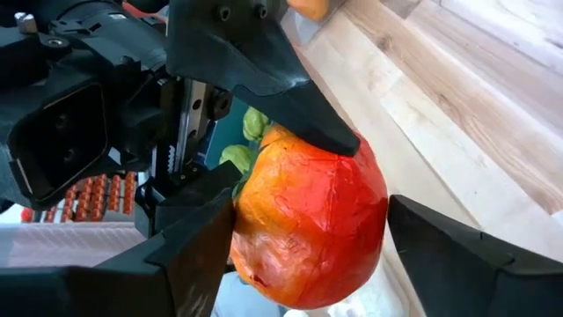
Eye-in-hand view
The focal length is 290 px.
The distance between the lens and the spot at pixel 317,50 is 45.0 cm.
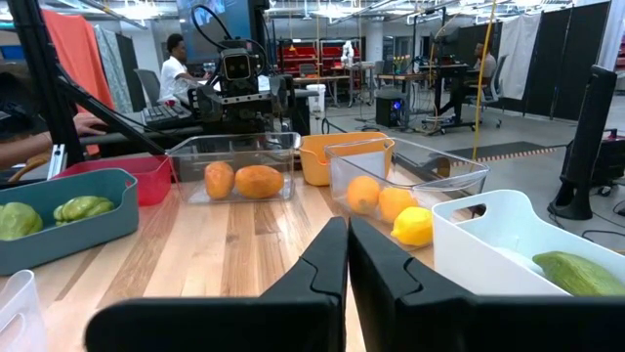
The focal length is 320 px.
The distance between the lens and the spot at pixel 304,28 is 486.2 cm.
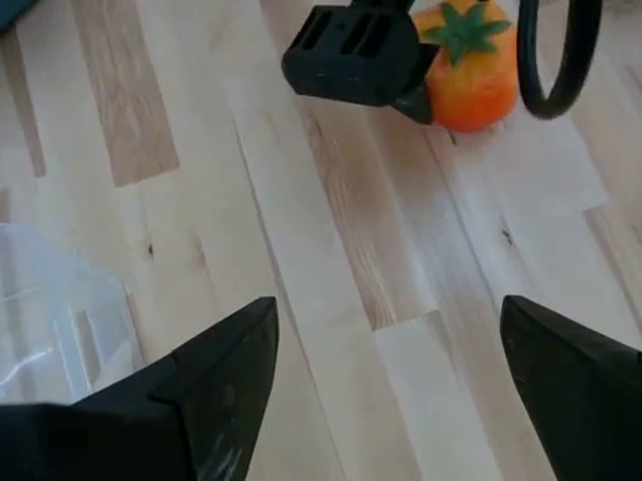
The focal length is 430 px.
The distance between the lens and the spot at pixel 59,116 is 32.1 cm.
